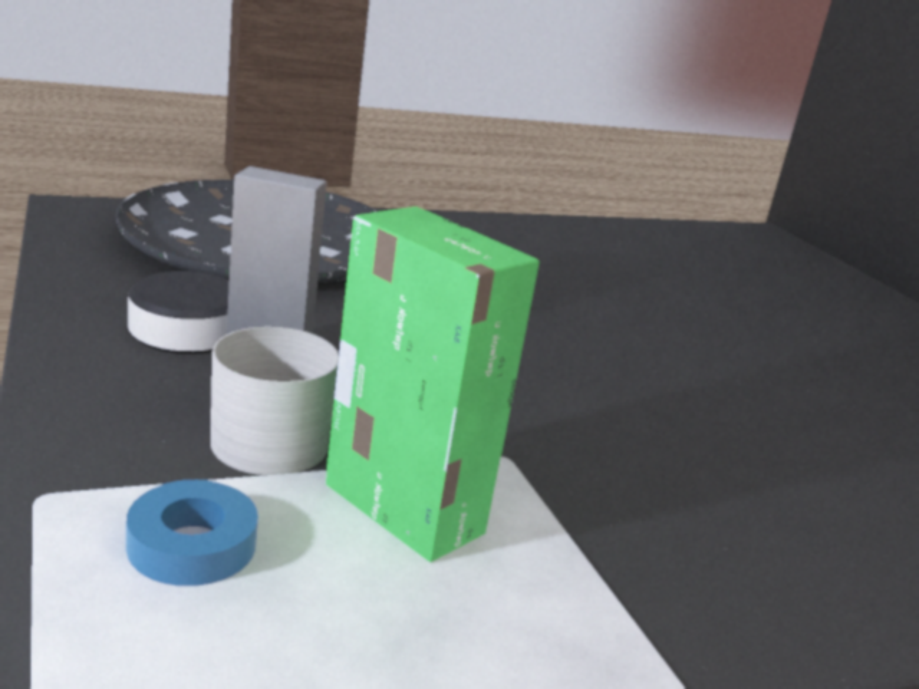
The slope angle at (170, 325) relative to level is 90°.
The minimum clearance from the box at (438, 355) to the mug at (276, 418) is 0.8 inches.
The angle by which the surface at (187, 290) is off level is 0°.
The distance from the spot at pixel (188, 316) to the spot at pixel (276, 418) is 6.6 inches.
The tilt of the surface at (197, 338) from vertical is 0°.
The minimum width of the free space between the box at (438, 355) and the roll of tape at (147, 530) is 2.4 inches.
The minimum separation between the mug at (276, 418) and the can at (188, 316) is 3.6 inches.
